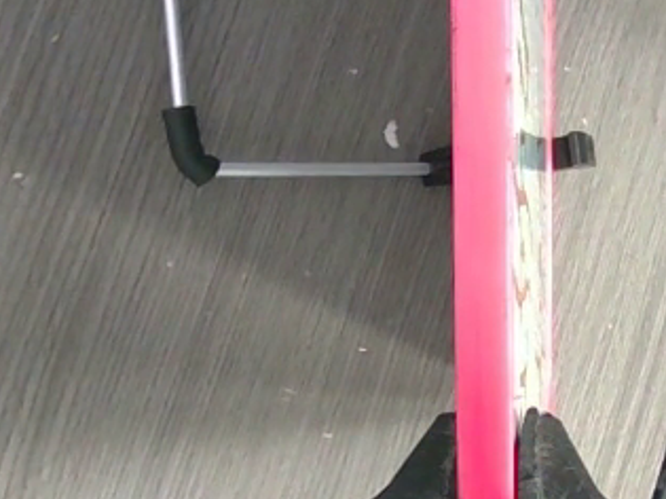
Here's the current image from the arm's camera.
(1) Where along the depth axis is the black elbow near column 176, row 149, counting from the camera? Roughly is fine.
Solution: It's roughly 32 cm from the lens.
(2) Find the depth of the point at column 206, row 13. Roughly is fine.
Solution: Roughly 33 cm.
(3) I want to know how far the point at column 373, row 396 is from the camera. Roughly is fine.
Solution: About 35 cm from the camera.
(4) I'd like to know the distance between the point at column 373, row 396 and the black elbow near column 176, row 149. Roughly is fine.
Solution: Roughly 12 cm in a straight line.
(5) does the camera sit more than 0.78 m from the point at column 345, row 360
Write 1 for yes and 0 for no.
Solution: 0
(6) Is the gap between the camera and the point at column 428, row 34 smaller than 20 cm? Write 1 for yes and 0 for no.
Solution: 0
